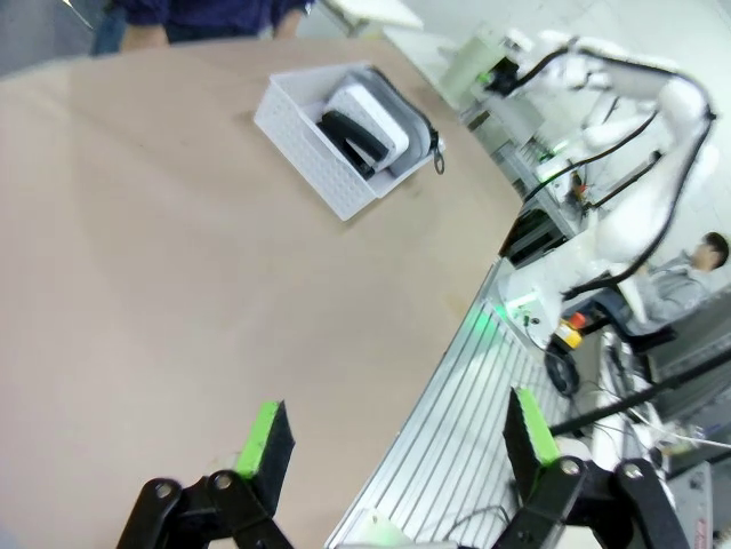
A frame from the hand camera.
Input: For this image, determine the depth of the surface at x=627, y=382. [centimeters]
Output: 107.6 centimeters.
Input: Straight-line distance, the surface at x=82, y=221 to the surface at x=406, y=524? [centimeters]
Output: 56.8 centimeters.
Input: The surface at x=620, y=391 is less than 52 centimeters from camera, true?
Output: No.
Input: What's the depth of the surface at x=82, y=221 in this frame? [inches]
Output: 12.4 inches.
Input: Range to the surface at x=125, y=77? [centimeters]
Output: 41.2 centimeters.
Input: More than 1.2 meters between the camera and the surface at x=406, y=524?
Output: No.
